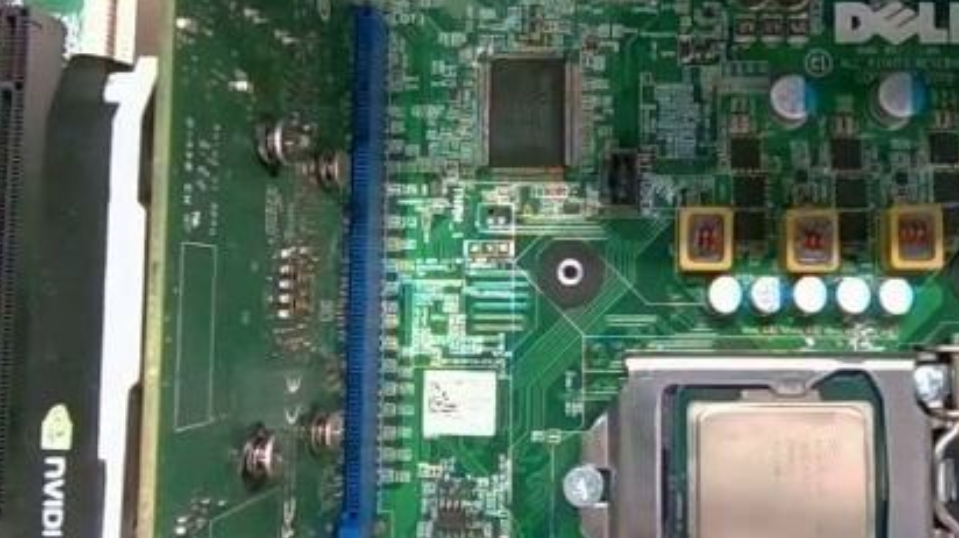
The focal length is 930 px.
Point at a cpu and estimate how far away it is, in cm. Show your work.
Location: (783, 485)
Edge pixels: (692, 487), (874, 487)
Apparent span = 874 - 692 = 182 px
Actual span ≈ 3.1 cm
Depth = focal length × actual span / apparent span = 930 × 3.1 / 182 = 15.8 cm
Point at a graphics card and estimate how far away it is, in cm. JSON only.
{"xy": [73, 452], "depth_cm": 9.6}
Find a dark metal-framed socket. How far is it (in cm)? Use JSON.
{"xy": [950, 497], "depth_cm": 16.2}
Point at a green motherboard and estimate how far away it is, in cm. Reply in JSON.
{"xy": [576, 266], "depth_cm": 16.8}
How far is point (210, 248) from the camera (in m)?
0.106
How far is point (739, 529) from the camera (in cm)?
16.0
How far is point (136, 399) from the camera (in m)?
0.098
